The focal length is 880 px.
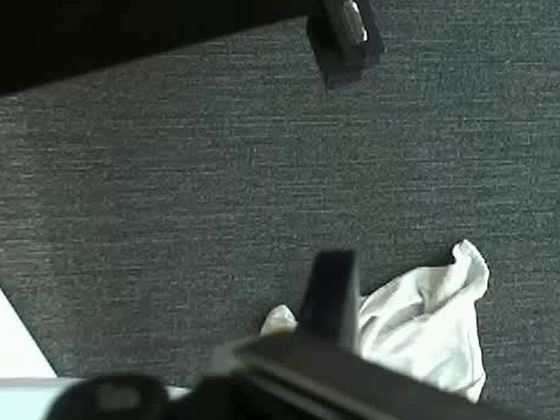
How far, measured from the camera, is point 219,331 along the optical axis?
4.028ft

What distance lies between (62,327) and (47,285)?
59 mm

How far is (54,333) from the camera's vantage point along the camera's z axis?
4.039 ft

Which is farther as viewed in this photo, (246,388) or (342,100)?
(342,100)

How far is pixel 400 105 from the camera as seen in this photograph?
3.841ft

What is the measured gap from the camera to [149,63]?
1170 millimetres

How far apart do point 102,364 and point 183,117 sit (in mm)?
348

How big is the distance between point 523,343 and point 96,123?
0.655 metres

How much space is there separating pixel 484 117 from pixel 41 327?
65.0 centimetres

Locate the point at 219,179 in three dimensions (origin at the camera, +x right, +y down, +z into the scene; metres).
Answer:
(-0.077, -0.041, 1.193)

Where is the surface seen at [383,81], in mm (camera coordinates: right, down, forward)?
(140, -173, 1166)

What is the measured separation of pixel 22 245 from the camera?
1.212 meters

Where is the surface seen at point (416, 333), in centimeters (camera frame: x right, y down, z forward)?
(18.8, 17.0, 120.3)

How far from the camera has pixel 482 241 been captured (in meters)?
1.200

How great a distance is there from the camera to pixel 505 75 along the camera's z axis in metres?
1.161

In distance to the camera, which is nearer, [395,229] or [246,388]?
[246,388]

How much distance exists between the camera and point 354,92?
46.04 inches

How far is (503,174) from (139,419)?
112.8 cm

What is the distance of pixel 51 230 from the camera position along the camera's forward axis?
120.8cm

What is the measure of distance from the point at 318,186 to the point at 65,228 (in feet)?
1.085
